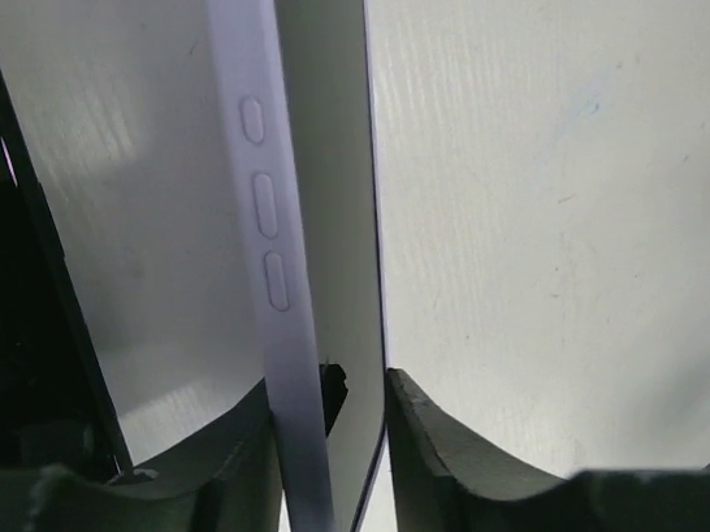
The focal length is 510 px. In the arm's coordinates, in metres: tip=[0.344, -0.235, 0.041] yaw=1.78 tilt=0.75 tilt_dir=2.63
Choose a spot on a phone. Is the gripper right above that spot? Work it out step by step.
Phone: at (290, 57)
Where the gripper would land: (338, 379)
Offset right in the picture ~ -0.027 m
Offset up in the picture ~ 0.079 m
Picture right, in the arm's axes = (cos(yaw), sin(yaw)) = (cos(1.78), sin(1.78)) = (-0.208, 0.978)
Picture up, in the arm's axes = (-sin(yaw), cos(yaw)) = (-0.978, -0.208)
Move = offset right * picture right + offset up * picture up = -0.027 * (-0.208, 0.978) + 0.079 * (-0.978, -0.208) = (-0.072, -0.043) m
New position = tip + move = (0.344, -0.235) + (-0.072, -0.043) = (0.272, -0.278) m
Distance to move = sqrt((-0.072)**2 + (-0.043)**2) = 0.084 m
Lined up (within 0.02 m)? 0.084 >= 0.02, so no
